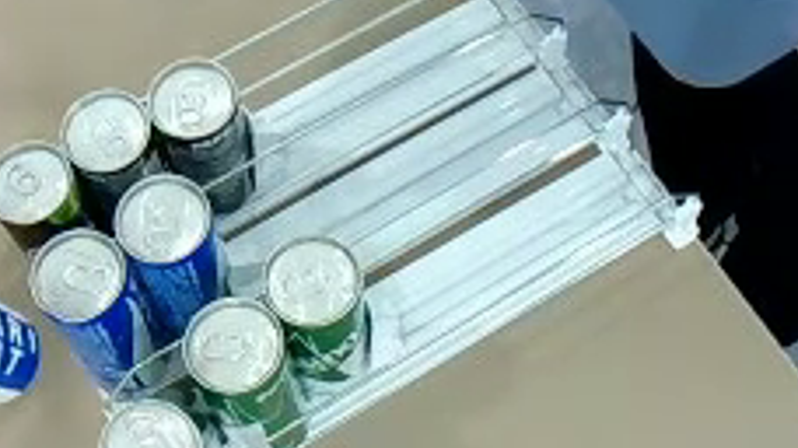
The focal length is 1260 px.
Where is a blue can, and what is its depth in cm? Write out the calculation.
Position in the image: (78, 278)
Opposite edges: (64, 328), (135, 276)
Span in pixels = sqrt((135 - 64)^2 + (328 - 276)^2) = 88 px
Actual span ≈ 4.6 cm
Depth = focal length * actual span / span in pixels = 1260 * 4.6 / 88 = 65.9 cm
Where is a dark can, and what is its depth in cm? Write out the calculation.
Position in the image: (204, 127)
Opposite edges: (166, 151), (251, 120)
Span in pixels = sqrt((251 - 166)^2 + (151 - 120)^2) = 90 px
Actual span ≈ 5.2 cm
Depth = focal length * actual span / span in pixels = 1260 * 5.2 / 90 = 72.8 cm
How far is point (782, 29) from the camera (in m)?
0.537
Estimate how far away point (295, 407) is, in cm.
68.2
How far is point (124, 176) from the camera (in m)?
0.679
